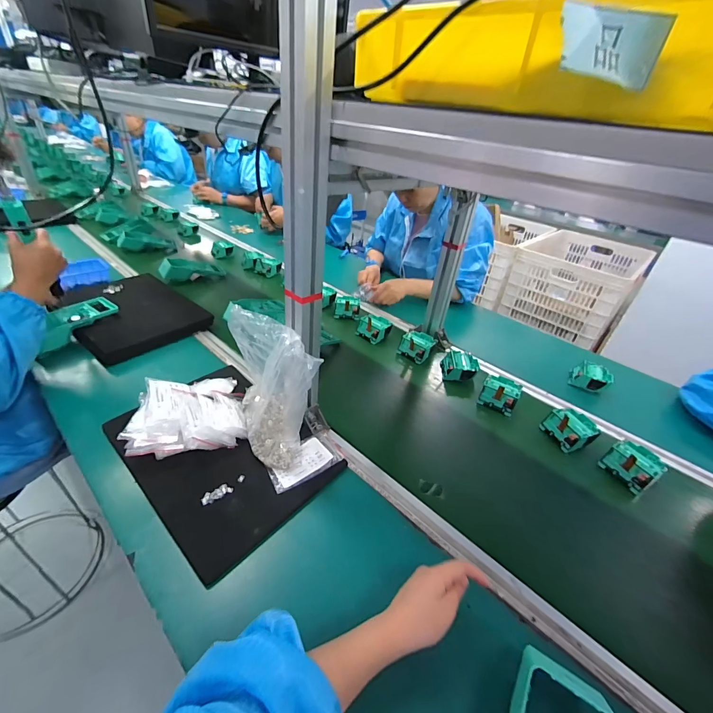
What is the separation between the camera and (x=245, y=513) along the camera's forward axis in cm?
48.6

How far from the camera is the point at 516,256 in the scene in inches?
59.59

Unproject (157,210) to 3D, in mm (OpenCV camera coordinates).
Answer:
(-908, -666, 1566)

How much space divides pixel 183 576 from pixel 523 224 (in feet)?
7.138

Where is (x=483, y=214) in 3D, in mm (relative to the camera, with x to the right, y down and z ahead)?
(375, -418, 1013)

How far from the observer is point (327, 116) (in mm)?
385

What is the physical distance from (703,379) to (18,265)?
1.419 m

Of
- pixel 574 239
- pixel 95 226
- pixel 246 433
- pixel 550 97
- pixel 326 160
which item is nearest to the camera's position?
pixel 550 97

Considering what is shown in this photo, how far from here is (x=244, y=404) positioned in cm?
61.5

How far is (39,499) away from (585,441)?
1.568 meters

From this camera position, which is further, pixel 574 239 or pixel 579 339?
pixel 574 239

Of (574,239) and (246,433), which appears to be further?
(574,239)

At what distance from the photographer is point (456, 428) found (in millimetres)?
687

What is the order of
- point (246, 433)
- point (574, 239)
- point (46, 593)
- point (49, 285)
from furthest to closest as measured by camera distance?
point (574, 239), point (46, 593), point (49, 285), point (246, 433)

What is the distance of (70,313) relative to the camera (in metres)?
0.789

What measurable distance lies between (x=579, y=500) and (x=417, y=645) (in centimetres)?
35.7

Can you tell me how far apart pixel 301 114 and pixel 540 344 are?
1.159m

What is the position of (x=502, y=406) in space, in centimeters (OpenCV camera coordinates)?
(30.3, 10.5, 71.0)

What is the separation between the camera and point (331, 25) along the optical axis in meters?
0.342

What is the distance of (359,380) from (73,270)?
86.3cm

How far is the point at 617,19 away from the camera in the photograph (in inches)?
10.04

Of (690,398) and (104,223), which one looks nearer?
(690,398)

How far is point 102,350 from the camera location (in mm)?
721
